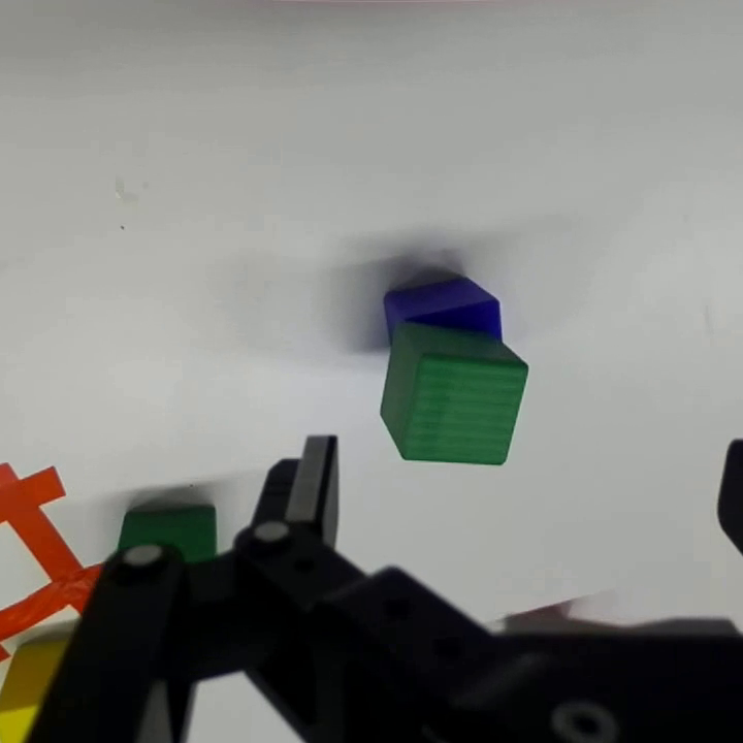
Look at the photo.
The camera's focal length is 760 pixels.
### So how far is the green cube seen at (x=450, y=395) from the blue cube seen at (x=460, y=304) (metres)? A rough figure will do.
0.06

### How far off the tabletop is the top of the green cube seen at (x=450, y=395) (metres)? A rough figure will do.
0.10

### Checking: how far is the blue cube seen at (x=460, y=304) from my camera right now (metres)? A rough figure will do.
0.36

